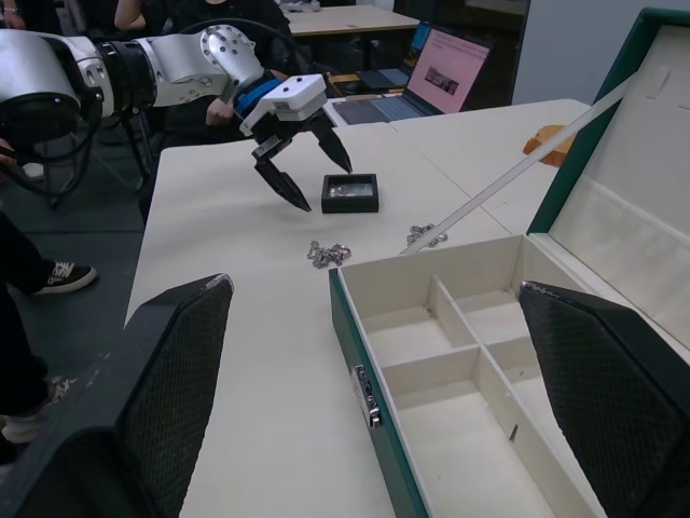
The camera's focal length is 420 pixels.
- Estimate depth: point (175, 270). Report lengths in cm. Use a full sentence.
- Point (175, 270) sits 43.1 cm from the camera.
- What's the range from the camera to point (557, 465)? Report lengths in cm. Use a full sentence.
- Point (557, 465) has a depth from the camera of 22.0 cm.
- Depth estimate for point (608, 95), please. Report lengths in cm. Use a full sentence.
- The range from the camera to point (608, 95) is 30.6 cm.
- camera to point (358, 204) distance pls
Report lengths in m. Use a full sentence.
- The z-distance from the camera to point (358, 204) is 0.506 m.
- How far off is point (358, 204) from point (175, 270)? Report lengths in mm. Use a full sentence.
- The real-world distance between point (175, 270) and point (358, 204) is approximately 219 mm.
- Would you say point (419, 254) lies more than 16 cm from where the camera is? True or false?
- true
